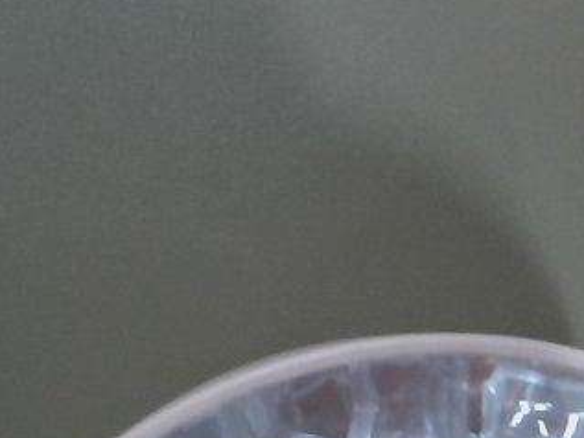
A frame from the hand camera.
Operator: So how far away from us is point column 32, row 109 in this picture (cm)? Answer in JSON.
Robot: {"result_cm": 23}
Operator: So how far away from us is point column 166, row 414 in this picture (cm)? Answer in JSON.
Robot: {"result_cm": 14}
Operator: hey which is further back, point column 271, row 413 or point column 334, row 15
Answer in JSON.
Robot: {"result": "point column 334, row 15"}
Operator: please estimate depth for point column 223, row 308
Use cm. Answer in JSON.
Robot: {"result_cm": 24}
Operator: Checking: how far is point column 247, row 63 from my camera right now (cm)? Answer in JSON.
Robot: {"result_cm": 24}
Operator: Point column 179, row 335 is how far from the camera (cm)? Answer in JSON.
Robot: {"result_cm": 24}
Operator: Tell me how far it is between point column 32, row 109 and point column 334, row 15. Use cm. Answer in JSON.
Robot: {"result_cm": 9}
